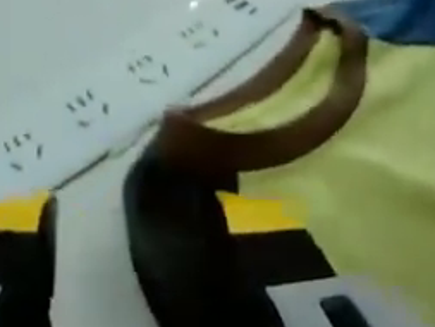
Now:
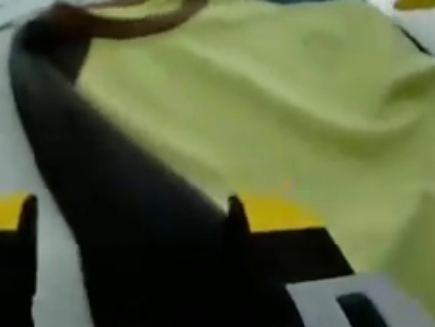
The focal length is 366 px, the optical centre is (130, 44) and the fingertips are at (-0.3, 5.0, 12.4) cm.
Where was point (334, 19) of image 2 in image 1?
out of view
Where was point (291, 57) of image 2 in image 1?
out of view
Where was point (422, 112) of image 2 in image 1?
out of view
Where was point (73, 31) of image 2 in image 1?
[206, 167]
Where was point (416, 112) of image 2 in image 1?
out of view
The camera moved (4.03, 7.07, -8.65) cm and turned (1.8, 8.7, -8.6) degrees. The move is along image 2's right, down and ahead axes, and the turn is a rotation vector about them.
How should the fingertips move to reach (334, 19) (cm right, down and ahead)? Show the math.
Match in image 1: out of view, so can't triangulate
Depth ≈ 27.3 cm
Right of the camera ≈ 17.1 cm
Down from the camera ≈ -2.1 cm
From the fingertips = (right, down, depth) - fingertips = (17.1, -2.1, 27.3) - (-0.3, 5.0, 12.4) = (17.4, -7.1, 14.9) cm
Is that point where the fingertips would close? no
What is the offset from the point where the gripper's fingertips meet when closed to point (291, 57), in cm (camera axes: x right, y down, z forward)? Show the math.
Match in image 1: out of view, so can't triangulate
Depth ≈ 24.1 cm
Right of the camera ≈ 11.4 cm
Down from the camera ≈ 0.9 cm
From the fingertips = (right, down, depth) - fingertips = (11.4, 0.9, 24.1) - (-0.3, 5.0, 12.4) = (11.7, -4.1, 11.7) cm
Is that point where the fingertips would close? no
